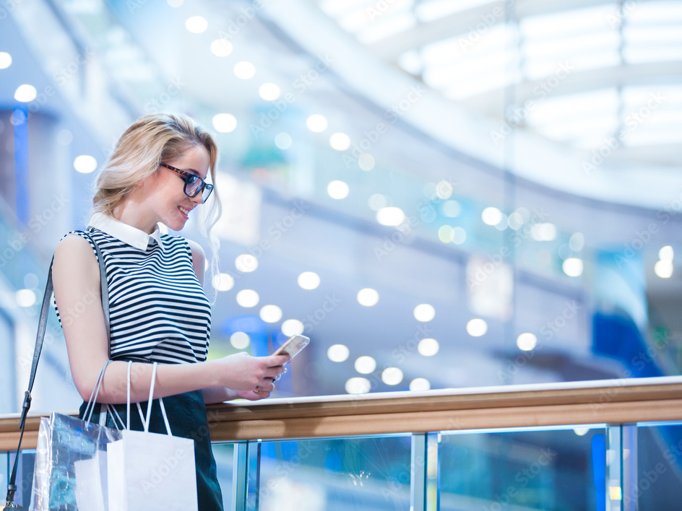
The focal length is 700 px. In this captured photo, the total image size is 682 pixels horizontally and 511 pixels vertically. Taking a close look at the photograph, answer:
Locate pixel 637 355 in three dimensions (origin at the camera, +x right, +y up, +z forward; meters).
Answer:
(5.33, -1.80, 12.57)

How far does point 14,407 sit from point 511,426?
5.41 meters

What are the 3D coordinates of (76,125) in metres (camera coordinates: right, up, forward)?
(-2.56, 1.25, 6.70)

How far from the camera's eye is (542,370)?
1192 cm

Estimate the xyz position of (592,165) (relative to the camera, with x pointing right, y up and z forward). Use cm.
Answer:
(458, 164, 1270)

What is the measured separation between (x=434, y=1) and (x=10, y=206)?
729 cm

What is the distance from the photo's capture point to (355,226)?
10.9 meters

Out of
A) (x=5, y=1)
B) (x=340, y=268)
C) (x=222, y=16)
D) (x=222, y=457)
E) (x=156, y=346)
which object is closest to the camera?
(x=156, y=346)

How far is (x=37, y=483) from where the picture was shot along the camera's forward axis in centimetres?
98

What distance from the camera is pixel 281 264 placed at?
34.1 ft

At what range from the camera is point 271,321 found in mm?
11247

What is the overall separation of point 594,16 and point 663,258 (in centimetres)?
463

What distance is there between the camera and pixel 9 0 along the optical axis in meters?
5.58

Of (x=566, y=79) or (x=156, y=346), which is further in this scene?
(x=566, y=79)

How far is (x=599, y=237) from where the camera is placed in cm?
1224

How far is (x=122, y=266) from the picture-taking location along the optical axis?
120cm

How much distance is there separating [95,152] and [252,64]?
2.85 meters

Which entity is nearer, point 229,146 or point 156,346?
point 156,346

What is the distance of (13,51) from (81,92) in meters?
1.07

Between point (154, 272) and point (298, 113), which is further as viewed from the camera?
point (298, 113)

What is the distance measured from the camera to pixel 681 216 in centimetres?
1335

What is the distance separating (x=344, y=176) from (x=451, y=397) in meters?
10.2

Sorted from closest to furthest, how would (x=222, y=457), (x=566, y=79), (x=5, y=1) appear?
(x=222, y=457)
(x=5, y=1)
(x=566, y=79)
